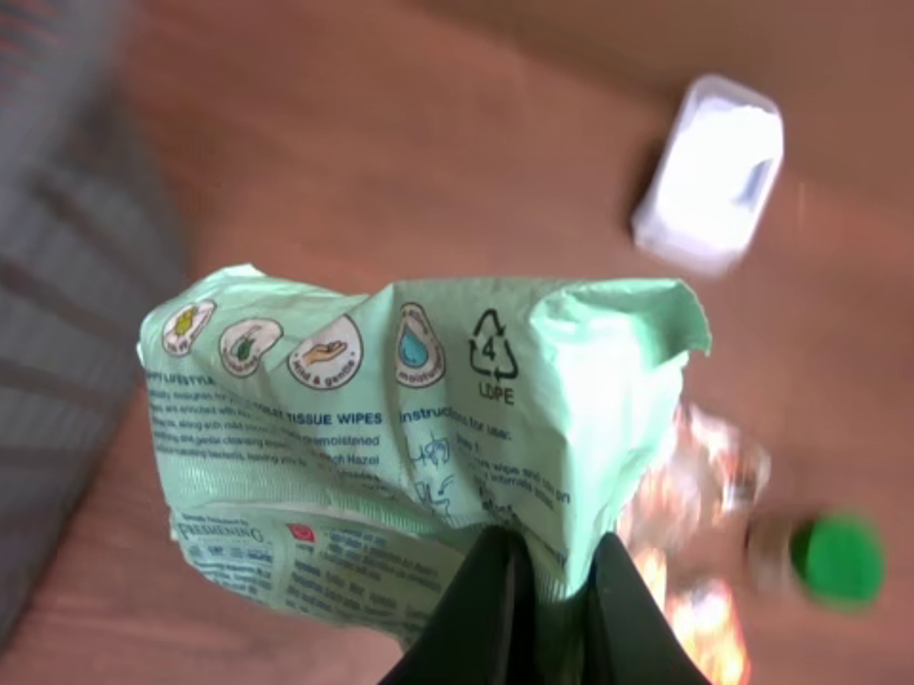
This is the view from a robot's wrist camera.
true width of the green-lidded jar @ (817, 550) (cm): 6.1
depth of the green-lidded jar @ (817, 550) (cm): 44.6
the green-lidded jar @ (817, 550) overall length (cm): 10.1
